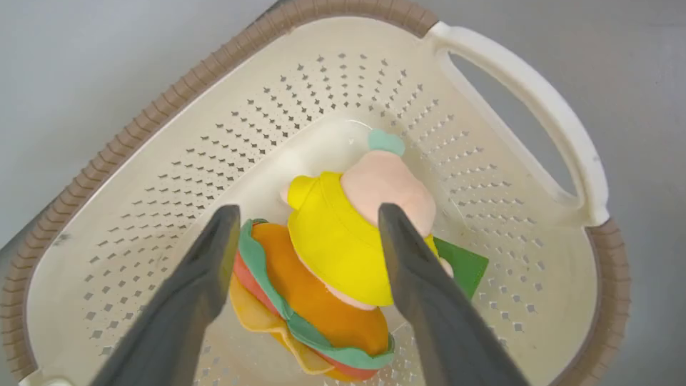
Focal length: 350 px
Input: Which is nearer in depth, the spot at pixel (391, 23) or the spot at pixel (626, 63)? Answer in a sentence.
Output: Looking at the spot at pixel (391, 23) and the spot at pixel (626, 63), what sits nearer the lens is the spot at pixel (391, 23).
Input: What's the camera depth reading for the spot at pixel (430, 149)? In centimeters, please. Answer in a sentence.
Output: In this image, the depth of the spot at pixel (430, 149) is roughly 28 cm.
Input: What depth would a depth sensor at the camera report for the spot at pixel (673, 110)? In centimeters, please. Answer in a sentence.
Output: Relative to the camera, the spot at pixel (673, 110) sits at a depth of 30 cm.
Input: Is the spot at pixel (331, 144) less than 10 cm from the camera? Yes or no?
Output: no
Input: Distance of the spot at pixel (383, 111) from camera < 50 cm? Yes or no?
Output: yes
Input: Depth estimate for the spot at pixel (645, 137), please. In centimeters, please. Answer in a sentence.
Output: The image puts the spot at pixel (645, 137) at a depth of 31 cm.
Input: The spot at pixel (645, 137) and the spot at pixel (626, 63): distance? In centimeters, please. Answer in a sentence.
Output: The segment joining the spot at pixel (645, 137) and the spot at pixel (626, 63) has a length of 7 cm.
